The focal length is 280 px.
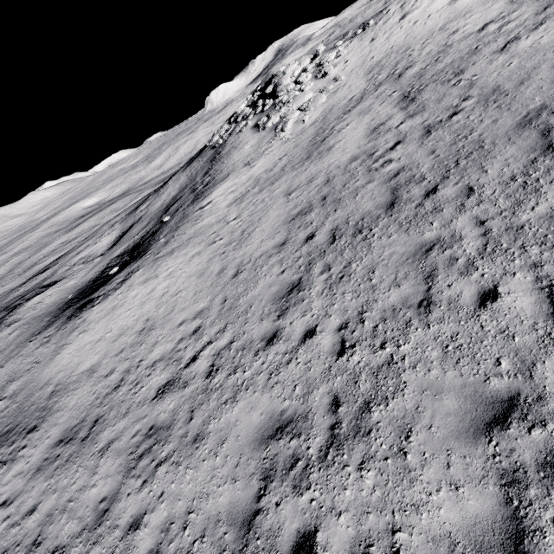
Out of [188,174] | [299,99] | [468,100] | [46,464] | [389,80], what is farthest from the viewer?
[188,174]

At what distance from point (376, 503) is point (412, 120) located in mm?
13380

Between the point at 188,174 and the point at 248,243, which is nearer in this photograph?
the point at 248,243

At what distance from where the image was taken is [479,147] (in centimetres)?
884

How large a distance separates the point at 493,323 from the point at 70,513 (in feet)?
36.3

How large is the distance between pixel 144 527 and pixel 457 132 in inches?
578

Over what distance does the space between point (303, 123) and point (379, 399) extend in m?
17.6

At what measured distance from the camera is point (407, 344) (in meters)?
6.08

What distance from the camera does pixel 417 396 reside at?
5316 millimetres

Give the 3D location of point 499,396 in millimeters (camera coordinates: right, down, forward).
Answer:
(3789, 2046, 4727)

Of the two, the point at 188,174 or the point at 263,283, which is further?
the point at 188,174

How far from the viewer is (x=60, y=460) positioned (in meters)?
8.66

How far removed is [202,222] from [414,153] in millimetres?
11414

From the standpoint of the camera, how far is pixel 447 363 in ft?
17.9

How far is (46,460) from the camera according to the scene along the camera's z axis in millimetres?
8906

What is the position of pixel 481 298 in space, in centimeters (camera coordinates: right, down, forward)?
(438, 45, 593)

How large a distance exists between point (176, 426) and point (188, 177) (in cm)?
2541

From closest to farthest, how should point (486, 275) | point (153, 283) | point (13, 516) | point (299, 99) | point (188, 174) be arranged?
point (486, 275) < point (13, 516) < point (153, 283) < point (299, 99) < point (188, 174)

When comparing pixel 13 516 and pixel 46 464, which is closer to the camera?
pixel 13 516

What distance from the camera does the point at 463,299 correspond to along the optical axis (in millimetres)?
6094

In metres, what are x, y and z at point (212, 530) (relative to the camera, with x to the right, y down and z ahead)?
(-1.26, 4.96, 5.43)

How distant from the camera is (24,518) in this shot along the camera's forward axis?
7.68 meters

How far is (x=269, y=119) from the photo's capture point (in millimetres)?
20656
